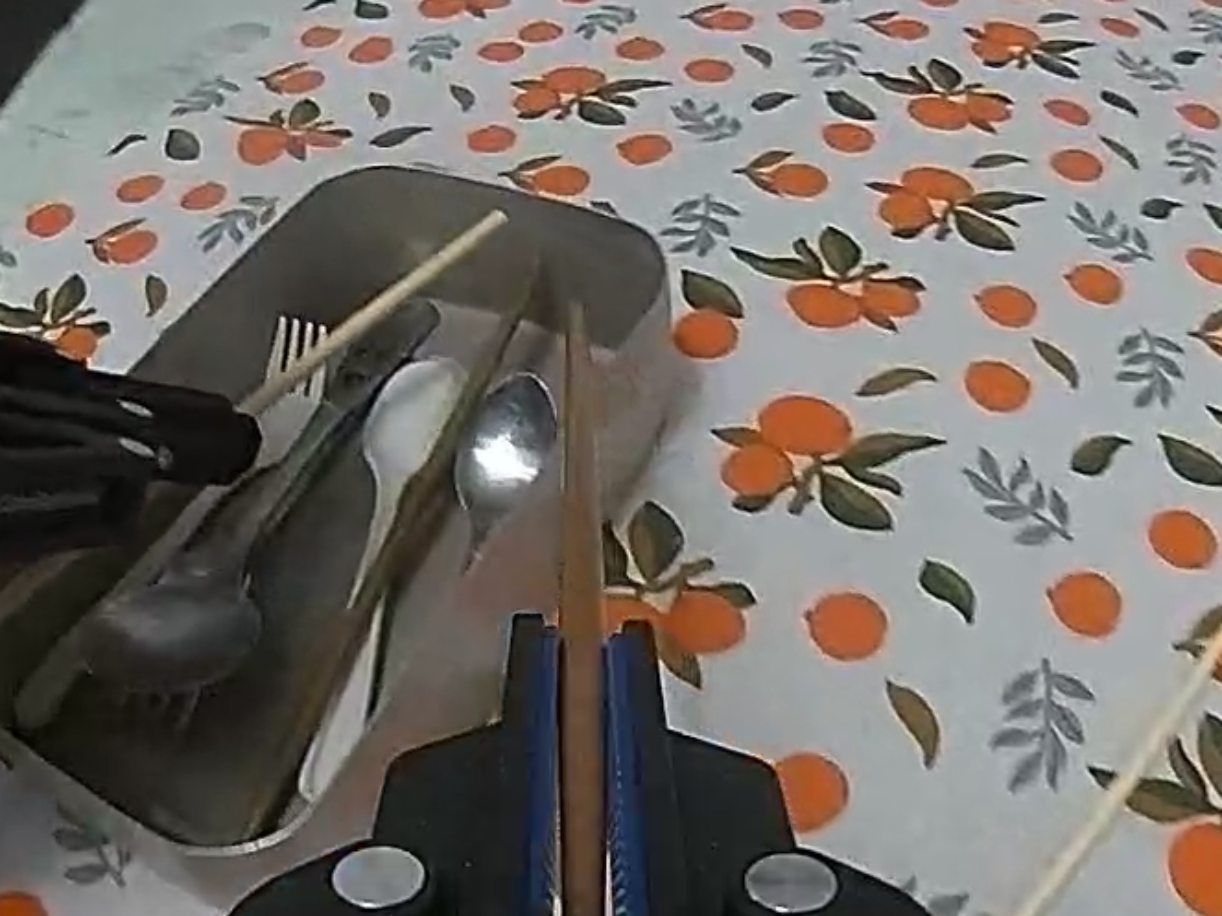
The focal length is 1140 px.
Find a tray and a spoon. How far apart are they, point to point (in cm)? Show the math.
Tray: pixel (376, 220), depth ≈ 36.1 cm
Spoon: pixel (509, 443), depth ≈ 31.2 cm
Difference across the image ≈ 8.3 cm
Depth difference = 36.1 - 31.2 = 4.9 cm
Straight-line distance = sqrt(difference across the image^2 + depth difference^2) = sqrt(8.3^2 + 4.9^2) = 9.6 cm
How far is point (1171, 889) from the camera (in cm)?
22.3
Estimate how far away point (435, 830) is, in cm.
8.6
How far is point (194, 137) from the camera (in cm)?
47.9
